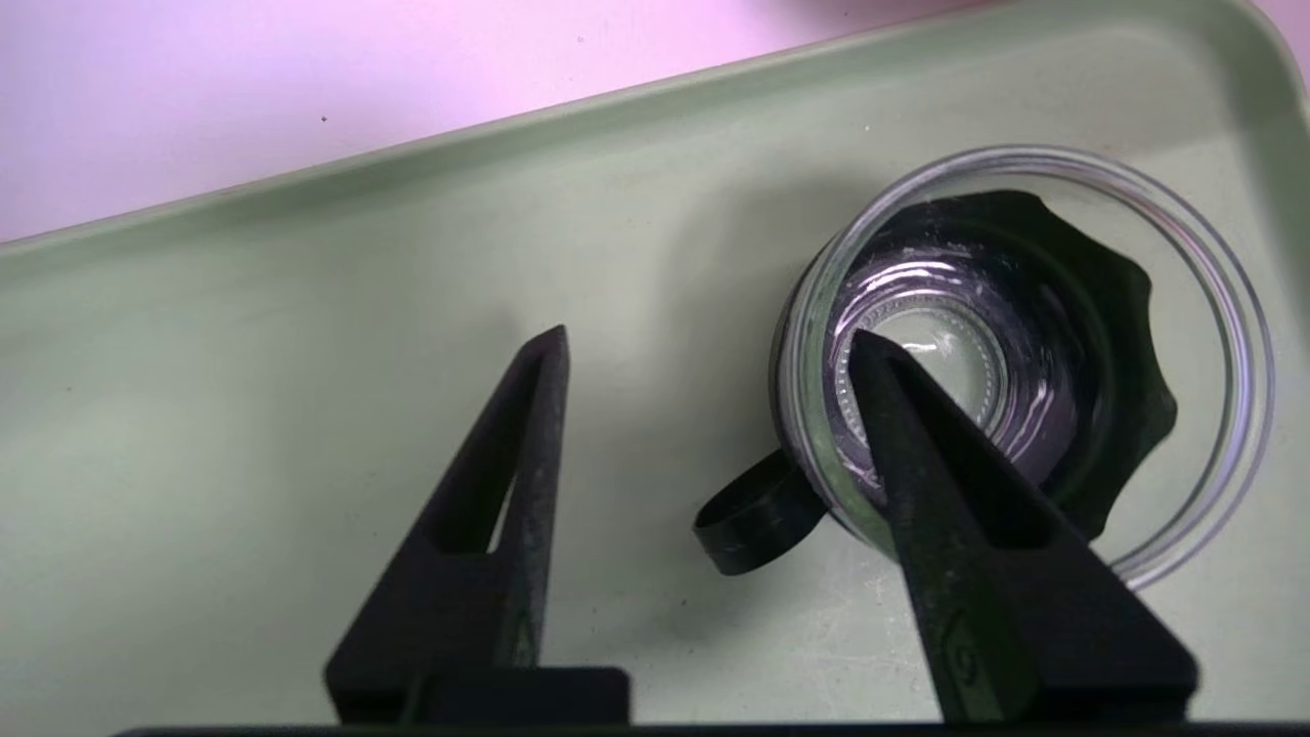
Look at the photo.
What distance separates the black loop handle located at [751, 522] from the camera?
Roughly 12.3 centimetres.

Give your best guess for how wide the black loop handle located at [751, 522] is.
Best guess: 1.8 centimetres.

